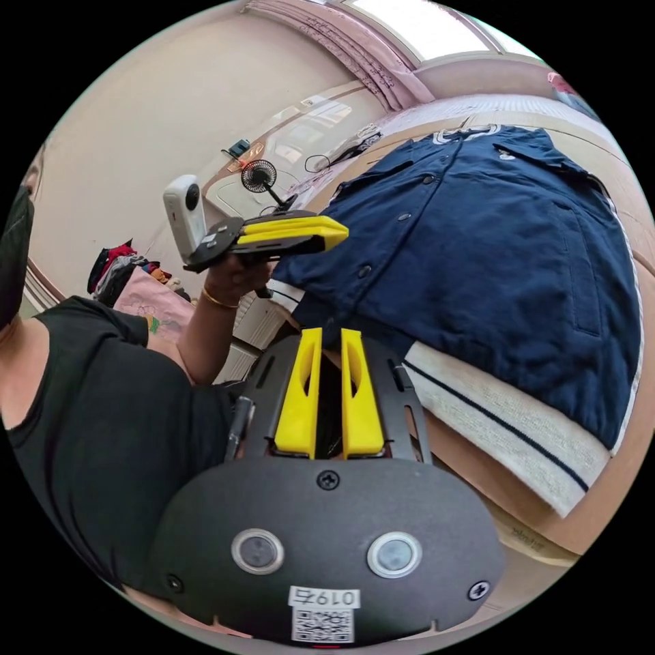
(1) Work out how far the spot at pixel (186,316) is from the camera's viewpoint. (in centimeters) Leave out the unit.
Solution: 116.3
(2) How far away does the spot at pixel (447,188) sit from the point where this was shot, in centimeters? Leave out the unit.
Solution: 27.1
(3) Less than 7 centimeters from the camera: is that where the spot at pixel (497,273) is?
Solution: no
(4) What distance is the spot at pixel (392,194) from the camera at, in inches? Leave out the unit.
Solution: 14.9
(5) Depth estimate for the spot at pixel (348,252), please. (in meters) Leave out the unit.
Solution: 0.373
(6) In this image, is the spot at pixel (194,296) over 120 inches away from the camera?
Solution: no
